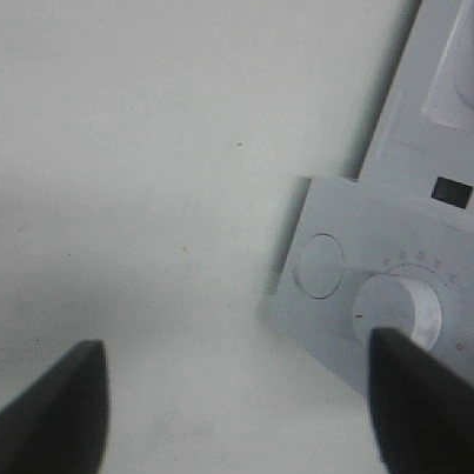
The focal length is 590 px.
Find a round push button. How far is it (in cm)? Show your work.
Position in the image: (320, 265)
Edges: (319, 235), (319, 299)
Size in pixels = 299 - 235 = 64 px
Real size ≈ 3.5 cm
Depth = focal length × real size / size in pixels = 590 × 3.5 / 64 = 32.3 cm
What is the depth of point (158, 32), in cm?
28.1
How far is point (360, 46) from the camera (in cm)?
34.3
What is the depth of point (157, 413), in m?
0.08
